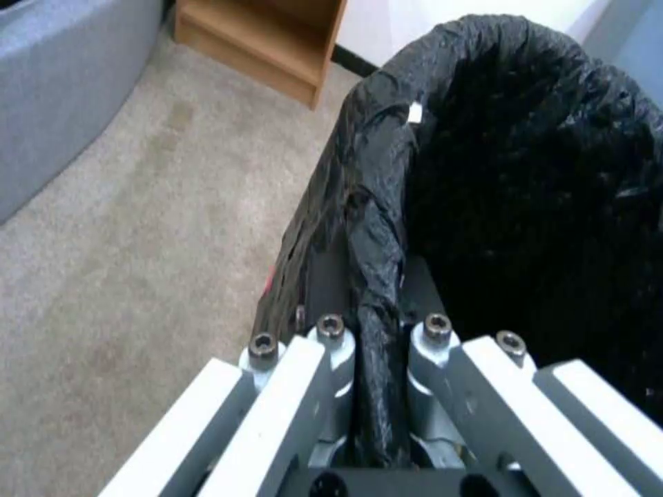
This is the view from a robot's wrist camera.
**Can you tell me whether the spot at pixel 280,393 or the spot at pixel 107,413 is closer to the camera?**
For the spot at pixel 280,393 versus the spot at pixel 107,413, closer to the camera is the spot at pixel 280,393.

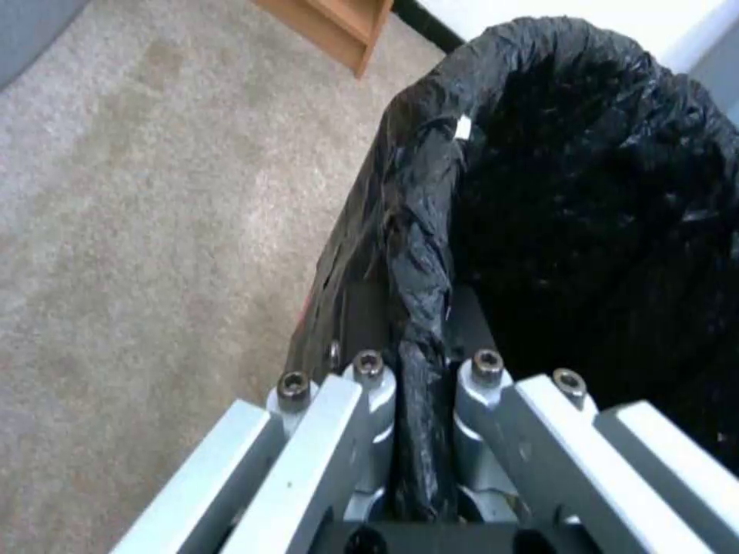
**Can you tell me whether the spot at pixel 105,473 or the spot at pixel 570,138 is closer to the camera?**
For the spot at pixel 105,473 versus the spot at pixel 570,138, closer to the camera is the spot at pixel 570,138.

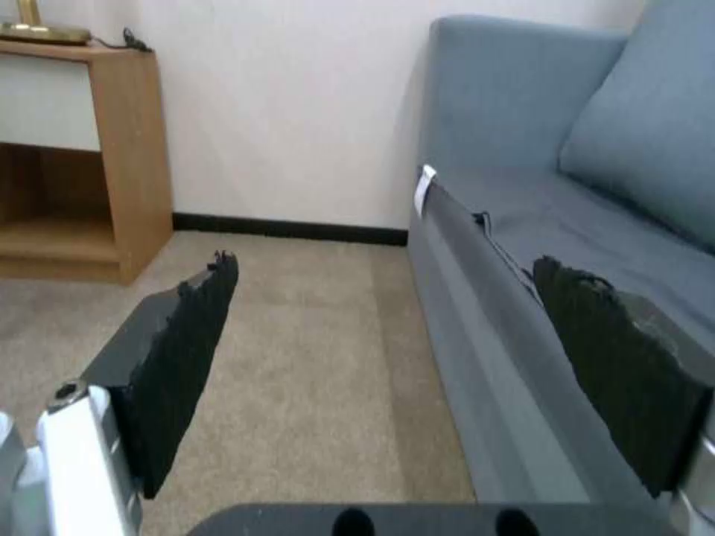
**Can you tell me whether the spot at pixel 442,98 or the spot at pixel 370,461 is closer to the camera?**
For the spot at pixel 442,98 versus the spot at pixel 370,461, closer to the camera is the spot at pixel 370,461.

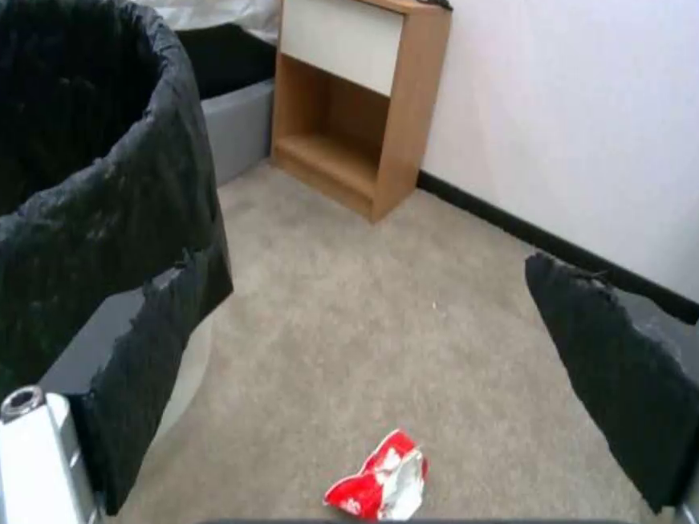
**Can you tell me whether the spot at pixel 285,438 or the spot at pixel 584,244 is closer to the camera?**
For the spot at pixel 285,438 versus the spot at pixel 584,244, closer to the camera is the spot at pixel 285,438.

